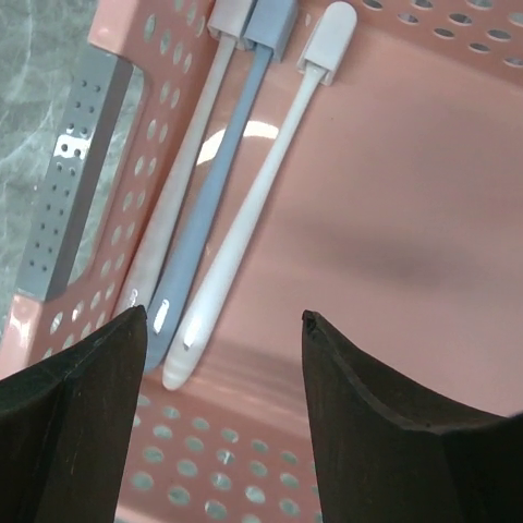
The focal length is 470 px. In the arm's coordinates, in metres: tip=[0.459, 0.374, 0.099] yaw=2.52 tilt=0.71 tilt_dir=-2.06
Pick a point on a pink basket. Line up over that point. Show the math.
Pink basket: at (479, 213)
Spot straight below the gripper: (246, 271)
Error right in the picture: about 0.106 m
Error up in the picture: about 0.029 m
Picture right, in the arm's axes = (cos(yaw), sin(yaw)) = (cos(2.52), sin(2.52)) = (-0.813, 0.582)
Picture up, in the arm's axes = (-sin(yaw), cos(yaw)) = (-0.582, -0.813)
Move = error right * picture right + error up * picture up = 0.106 * (-0.813, 0.582) + 0.029 * (-0.582, -0.813) = (-0.103, 0.038) m
New position = tip + move = (0.459, 0.374) + (-0.103, 0.038) = (0.356, 0.412) m
Distance to move = sqrt((-0.103)^2 + 0.038^2) = 0.110 m
Lined up before moving (within 0.02 m)? 0.110 >= 0.02, so no
